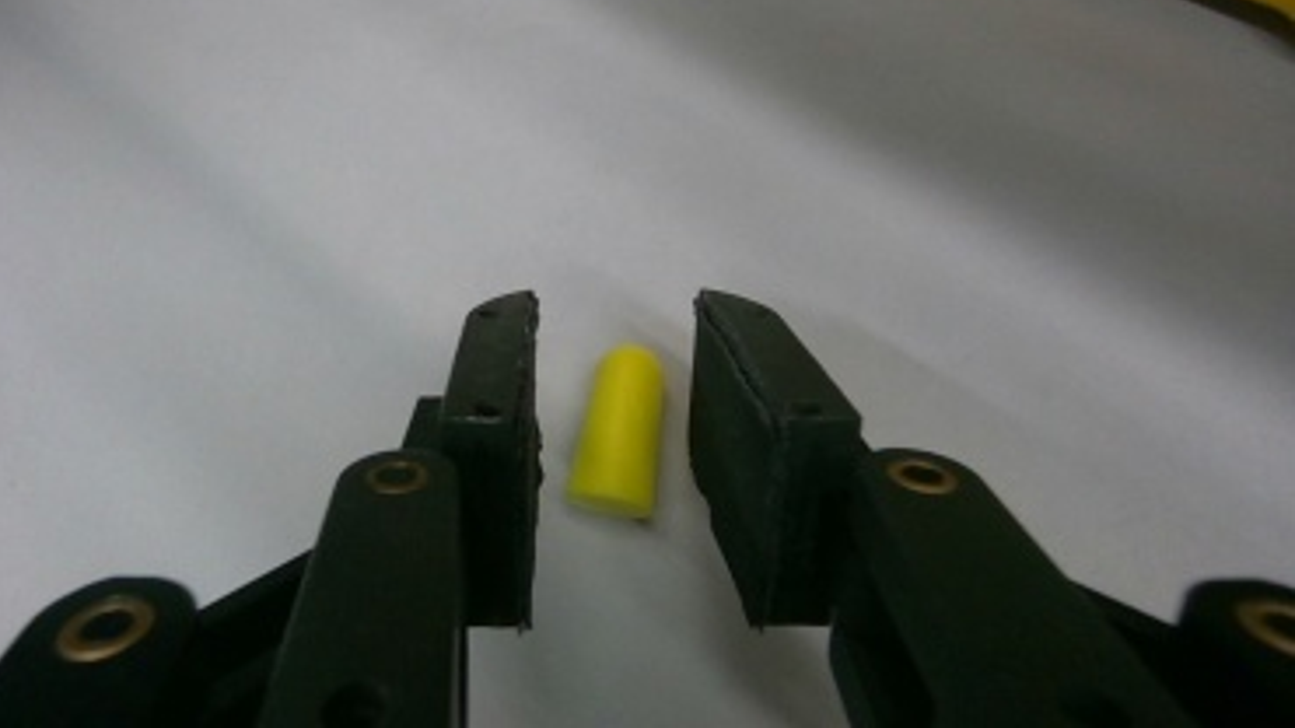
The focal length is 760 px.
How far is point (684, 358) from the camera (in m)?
0.121
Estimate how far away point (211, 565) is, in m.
0.117
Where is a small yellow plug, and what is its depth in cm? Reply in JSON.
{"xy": [617, 425], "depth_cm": 11.0}
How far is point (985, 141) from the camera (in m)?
0.129
